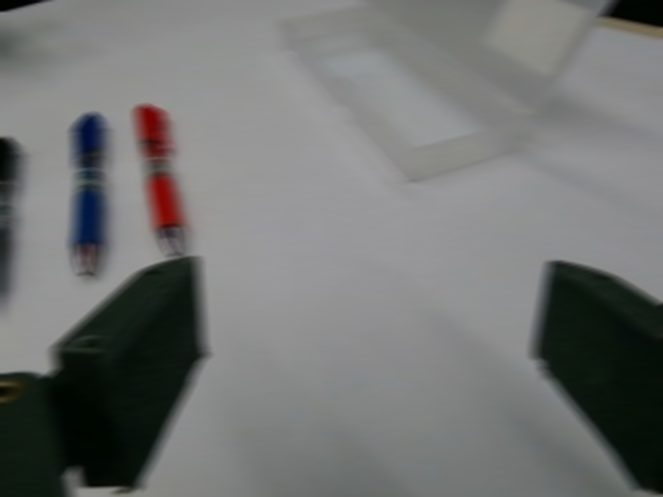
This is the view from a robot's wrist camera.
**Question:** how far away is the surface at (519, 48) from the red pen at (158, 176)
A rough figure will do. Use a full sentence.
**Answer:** A string stretched from the red pen at (158, 176) to the surface at (519, 48) would measure 8 inches.

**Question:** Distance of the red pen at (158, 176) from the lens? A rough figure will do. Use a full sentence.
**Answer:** The camera sees the red pen at (158, 176) at a depth of 9 inches.

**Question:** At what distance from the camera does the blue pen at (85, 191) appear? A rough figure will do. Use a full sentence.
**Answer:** The blue pen at (85, 191) sits 9 inches from the camera.

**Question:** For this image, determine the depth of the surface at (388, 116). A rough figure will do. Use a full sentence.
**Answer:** The surface at (388, 116) has a depth from the camera of 11 inches.

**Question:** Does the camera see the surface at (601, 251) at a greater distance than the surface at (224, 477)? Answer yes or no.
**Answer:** yes

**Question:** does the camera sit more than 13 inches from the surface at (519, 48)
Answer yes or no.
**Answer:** no

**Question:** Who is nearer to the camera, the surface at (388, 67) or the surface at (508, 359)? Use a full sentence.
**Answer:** From the camera's viewpoint, the closer of the surface at (388, 67) and the surface at (508, 359) is the surface at (508, 359).

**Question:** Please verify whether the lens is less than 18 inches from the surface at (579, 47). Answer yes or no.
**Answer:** yes

